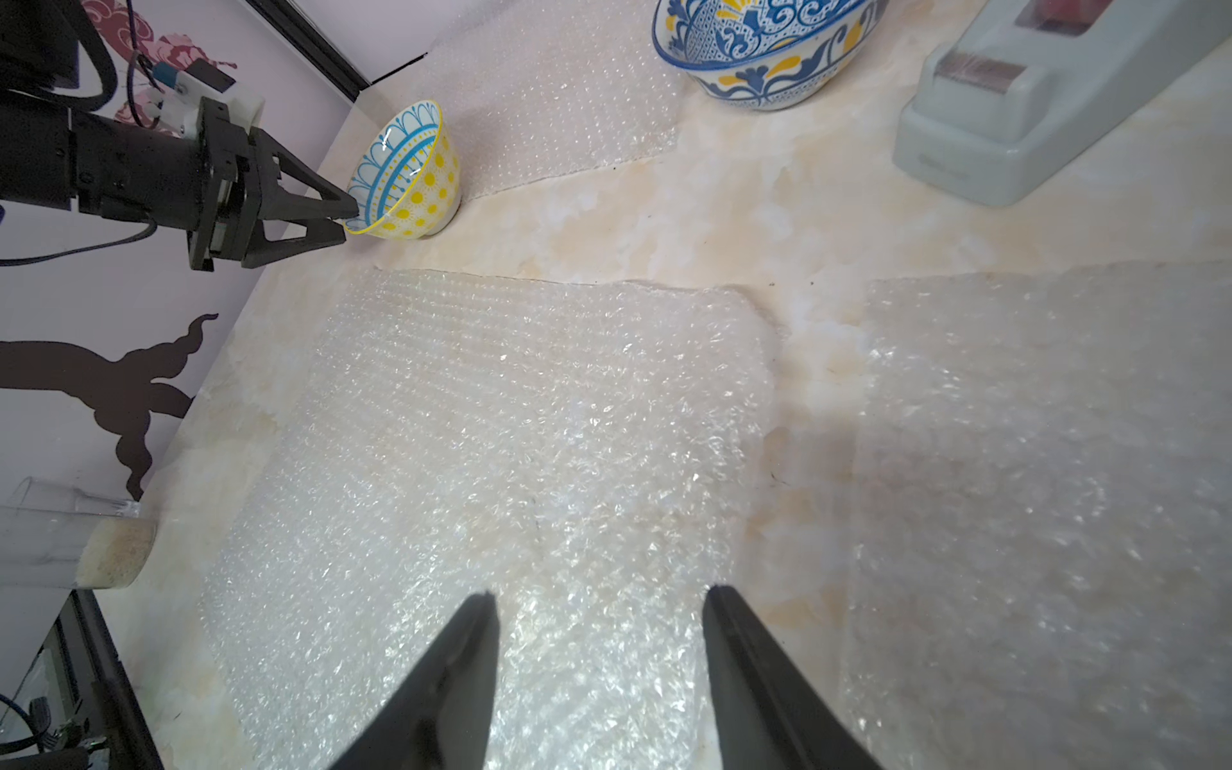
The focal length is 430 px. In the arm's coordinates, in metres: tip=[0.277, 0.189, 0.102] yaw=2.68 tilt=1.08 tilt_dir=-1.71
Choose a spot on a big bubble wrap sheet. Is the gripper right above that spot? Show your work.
Big bubble wrap sheet: at (533, 434)
Spot straight below the gripper: (726, 630)
Gap right in the image ~ -0.097 m
Gap up in the image ~ 0.092 m
Image right, in the arm's axes = (cos(yaw), sin(yaw)) = (cos(2.68), sin(2.68)) = (-0.895, 0.445)
Image up, in the arm's axes = (-sin(yaw), cos(yaw)) = (-0.445, -0.895)
Move = gap right * image right + gap up * image up = -0.097 * (-0.895, 0.445) + 0.092 * (-0.445, -0.895) = (0.046, -0.126) m
New position = tip + move = (0.277, 0.189) + (0.046, -0.126) = (0.323, 0.063) m
Length of the move = sqrt(0.046**2 + (-0.126)**2) = 0.134 m
Lined up (within 0.02 m)? 0.134 >= 0.02, so no
